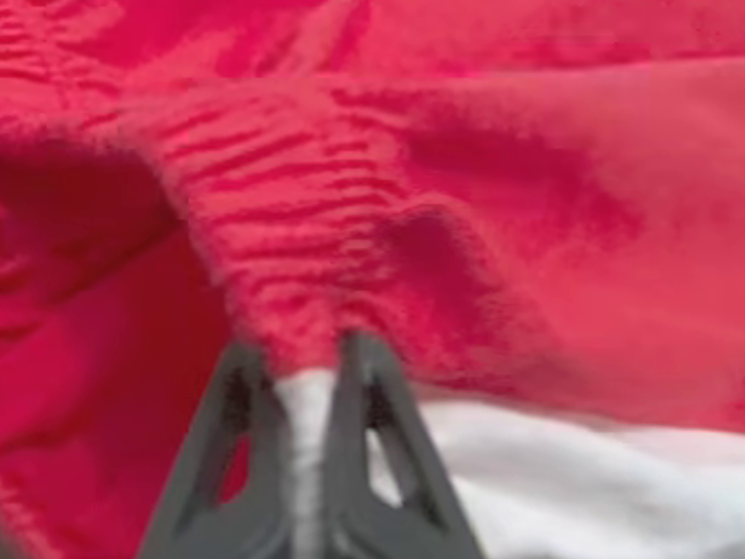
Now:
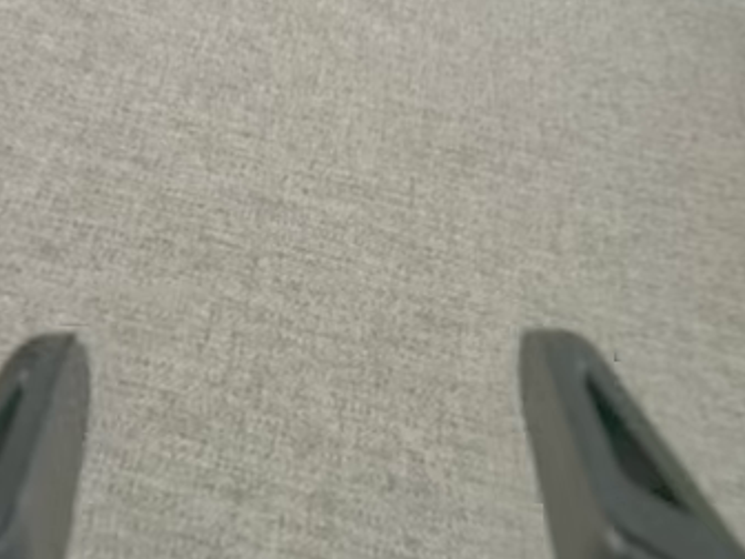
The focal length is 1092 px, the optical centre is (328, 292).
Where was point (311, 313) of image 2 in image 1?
out of view
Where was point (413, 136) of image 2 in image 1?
out of view
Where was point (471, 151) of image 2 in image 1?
out of view
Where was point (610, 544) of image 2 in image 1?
on the gripper
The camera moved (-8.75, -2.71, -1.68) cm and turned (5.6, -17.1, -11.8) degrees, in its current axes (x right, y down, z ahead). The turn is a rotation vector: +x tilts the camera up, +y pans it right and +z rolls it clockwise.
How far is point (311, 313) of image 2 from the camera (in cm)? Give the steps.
Same point in image 1: out of view, so can't triangulate
Estimated depth ≈ 18.1 cm
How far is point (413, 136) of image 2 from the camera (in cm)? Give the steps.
Same point in image 1: out of view, so can't triangulate
Estimated depth ≈ 21.9 cm
